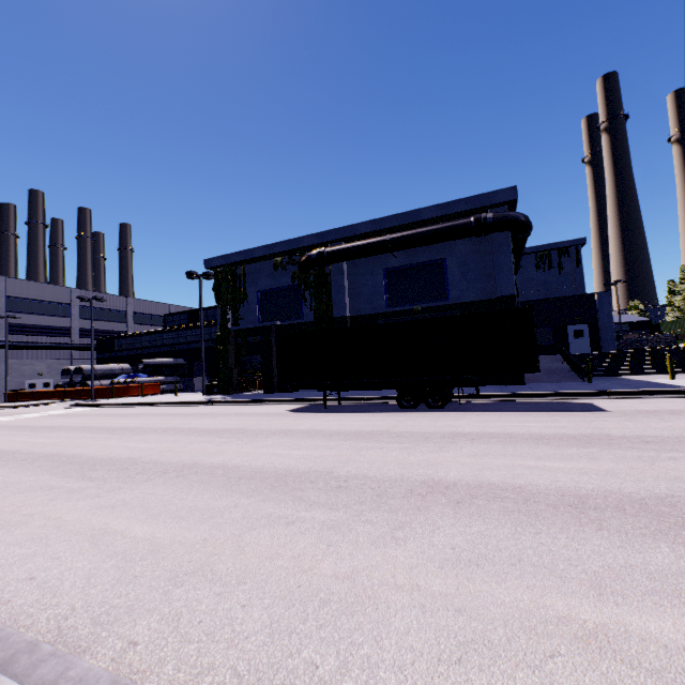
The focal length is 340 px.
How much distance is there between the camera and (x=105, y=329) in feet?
170

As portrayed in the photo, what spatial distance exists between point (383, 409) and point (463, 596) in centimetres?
1150

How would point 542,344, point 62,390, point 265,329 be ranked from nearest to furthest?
point 265,329 → point 542,344 → point 62,390

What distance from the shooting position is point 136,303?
56.7 m

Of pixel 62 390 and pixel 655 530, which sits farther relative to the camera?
pixel 62 390

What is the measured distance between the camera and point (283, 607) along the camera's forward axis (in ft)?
8.85

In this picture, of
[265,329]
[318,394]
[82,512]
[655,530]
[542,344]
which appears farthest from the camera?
[542,344]

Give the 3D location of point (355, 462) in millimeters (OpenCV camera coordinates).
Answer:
(257, 2317, 6590)

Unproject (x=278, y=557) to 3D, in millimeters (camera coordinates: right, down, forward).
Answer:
(-638, 2149, 3430)

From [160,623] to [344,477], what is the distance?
3447 millimetres

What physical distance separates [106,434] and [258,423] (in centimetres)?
536

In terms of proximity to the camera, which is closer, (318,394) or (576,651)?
(576,651)

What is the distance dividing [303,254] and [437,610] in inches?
936

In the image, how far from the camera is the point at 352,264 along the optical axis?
75.7 feet

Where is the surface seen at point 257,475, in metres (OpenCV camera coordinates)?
(-1.53, 2.40, 6.17)

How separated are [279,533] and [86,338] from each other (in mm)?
57920

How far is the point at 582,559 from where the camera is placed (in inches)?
121

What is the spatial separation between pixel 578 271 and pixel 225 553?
51219 millimetres

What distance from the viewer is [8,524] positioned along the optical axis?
4.66 meters

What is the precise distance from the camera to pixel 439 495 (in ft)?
15.6

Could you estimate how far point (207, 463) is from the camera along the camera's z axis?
23.6 feet

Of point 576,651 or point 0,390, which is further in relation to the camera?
point 0,390

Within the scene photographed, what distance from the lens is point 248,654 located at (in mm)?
2266
